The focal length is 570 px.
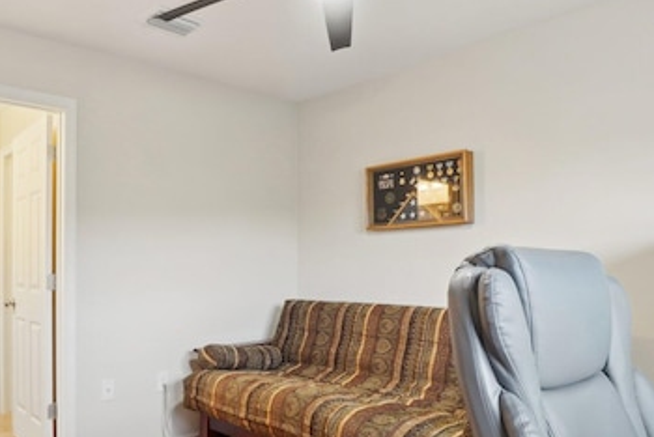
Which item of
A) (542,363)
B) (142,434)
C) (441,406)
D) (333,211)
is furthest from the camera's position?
(333,211)

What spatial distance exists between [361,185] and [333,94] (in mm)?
725

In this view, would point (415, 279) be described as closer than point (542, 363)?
No

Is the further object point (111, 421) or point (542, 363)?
point (111, 421)

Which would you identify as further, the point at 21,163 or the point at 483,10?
the point at 21,163

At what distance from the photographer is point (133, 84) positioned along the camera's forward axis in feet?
11.0

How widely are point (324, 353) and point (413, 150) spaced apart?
137 cm

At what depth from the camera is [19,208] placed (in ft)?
11.3

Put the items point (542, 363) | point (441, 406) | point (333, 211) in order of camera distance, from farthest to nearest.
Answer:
point (333, 211) > point (441, 406) > point (542, 363)

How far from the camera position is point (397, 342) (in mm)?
3240

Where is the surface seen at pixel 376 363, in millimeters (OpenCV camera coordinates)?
(278, 844, 3257)

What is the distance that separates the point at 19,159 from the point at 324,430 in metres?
2.56

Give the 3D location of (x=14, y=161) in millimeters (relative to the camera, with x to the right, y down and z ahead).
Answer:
(-2062, -374, 3572)

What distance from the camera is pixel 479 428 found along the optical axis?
103 centimetres

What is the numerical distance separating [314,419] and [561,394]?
1.60m

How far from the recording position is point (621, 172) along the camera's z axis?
2771 millimetres

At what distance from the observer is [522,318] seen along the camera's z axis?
110cm

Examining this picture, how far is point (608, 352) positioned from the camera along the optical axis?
1360 millimetres

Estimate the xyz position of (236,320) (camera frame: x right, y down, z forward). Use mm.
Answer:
(-625, 701, 3775)

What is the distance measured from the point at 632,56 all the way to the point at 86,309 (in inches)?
117

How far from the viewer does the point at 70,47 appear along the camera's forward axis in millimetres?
3084

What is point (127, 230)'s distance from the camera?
3260mm

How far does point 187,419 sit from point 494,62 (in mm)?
2763
